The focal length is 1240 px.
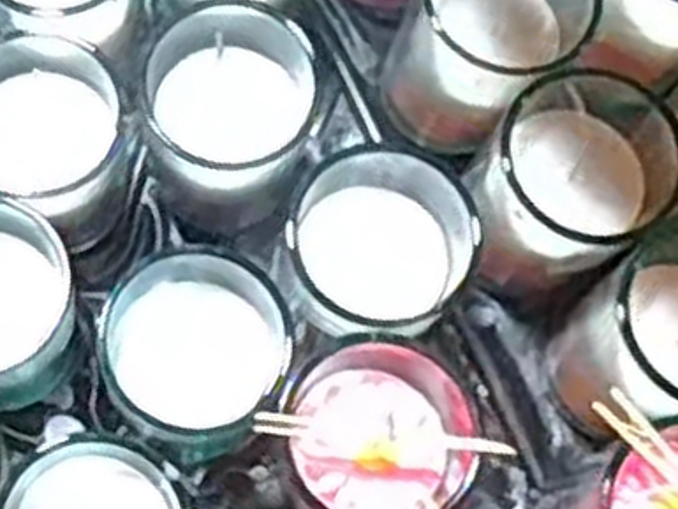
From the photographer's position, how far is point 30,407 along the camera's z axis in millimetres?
528

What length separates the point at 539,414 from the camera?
1.847ft

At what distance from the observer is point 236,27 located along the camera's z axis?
501mm

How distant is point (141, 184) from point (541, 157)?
0.560 feet

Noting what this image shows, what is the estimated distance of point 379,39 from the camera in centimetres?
60.1

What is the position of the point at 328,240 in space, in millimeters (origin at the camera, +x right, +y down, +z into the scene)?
(-6, -6, 583)

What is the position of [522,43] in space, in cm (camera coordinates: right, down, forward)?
(7.5, -8.9, 54.5)

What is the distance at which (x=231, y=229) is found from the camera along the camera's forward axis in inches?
21.94

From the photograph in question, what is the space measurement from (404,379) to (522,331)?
92 millimetres

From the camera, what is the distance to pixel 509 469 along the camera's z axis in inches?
21.84

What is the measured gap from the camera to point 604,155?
21.11 inches

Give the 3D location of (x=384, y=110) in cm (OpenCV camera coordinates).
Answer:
(2.0, -6.7, 59.1)

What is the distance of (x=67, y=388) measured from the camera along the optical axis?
533mm

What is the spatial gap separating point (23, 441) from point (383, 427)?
0.518 ft

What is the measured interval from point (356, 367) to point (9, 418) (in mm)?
154

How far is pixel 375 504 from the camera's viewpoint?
47.4cm
